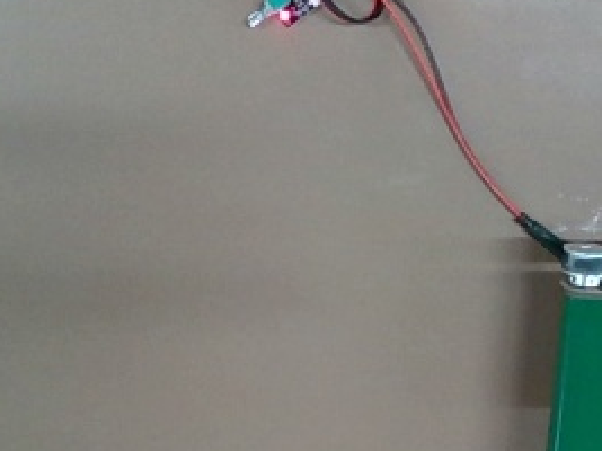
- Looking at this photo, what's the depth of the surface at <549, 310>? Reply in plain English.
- That's 56.2 cm.
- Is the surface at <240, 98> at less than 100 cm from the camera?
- Yes
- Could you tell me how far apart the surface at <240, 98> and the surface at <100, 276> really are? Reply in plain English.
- Straight line: 14.5 cm.
